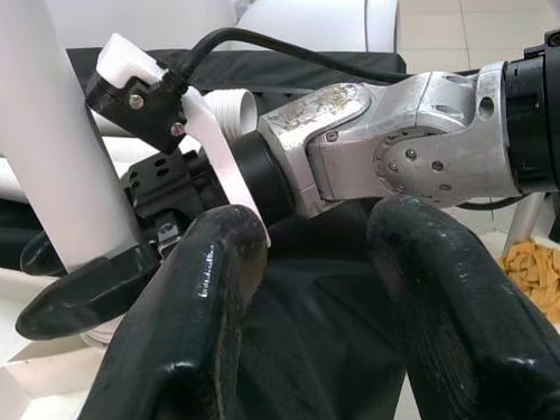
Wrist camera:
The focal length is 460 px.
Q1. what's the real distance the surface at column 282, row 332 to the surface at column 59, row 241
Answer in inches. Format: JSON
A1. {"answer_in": 4.9}

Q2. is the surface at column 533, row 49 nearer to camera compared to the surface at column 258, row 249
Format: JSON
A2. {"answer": false}

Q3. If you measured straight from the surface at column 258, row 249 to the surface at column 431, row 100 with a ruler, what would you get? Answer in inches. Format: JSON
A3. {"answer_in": 4.6}

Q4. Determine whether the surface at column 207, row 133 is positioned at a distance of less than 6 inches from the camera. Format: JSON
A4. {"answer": false}

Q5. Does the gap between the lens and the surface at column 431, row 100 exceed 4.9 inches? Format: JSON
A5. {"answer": true}

